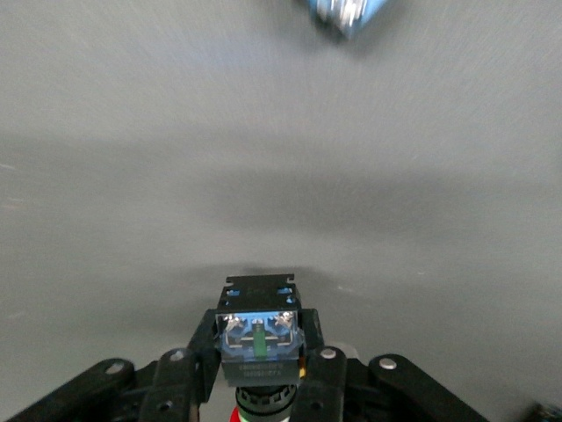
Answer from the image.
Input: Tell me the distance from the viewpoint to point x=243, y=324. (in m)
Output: I'd say 0.135 metres.
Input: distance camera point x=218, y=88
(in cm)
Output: 15.6 centimetres, roughly.
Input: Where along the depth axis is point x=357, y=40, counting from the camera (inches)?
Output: 5.9 inches from the camera.
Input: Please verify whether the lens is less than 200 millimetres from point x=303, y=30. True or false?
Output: true
